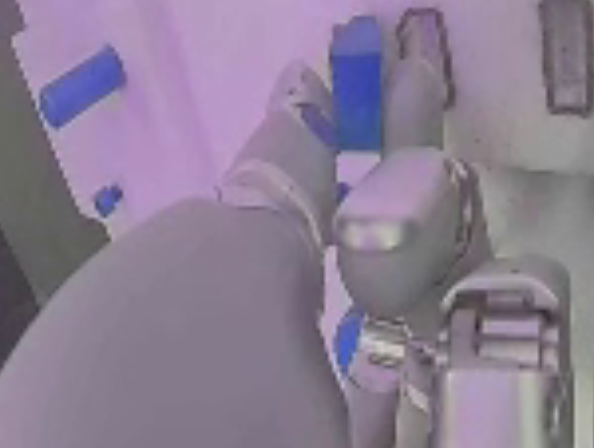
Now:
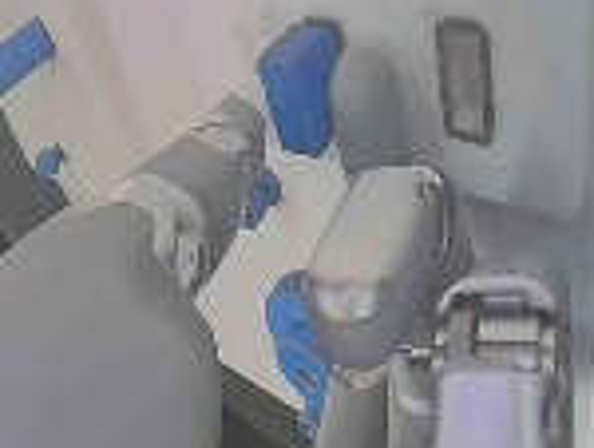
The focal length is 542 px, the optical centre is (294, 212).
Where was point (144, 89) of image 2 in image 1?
[218, 116]
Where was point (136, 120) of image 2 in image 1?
[207, 147]
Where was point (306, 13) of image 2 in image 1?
[407, 5]
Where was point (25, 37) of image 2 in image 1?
[93, 66]
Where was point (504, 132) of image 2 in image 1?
out of view
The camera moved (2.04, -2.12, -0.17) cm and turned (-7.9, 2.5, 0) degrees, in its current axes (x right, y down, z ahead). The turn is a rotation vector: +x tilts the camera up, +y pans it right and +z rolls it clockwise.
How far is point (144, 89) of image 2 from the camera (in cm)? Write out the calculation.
Match in image 1: (218, 116)
Lens distortion: too large to triangulate
Estimated depth ≈ 21.5 cm
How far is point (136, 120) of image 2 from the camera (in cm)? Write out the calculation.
Match in image 1: (207, 147)
Lens distortion: too large to triangulate
Estimated depth ≈ 23.2 cm
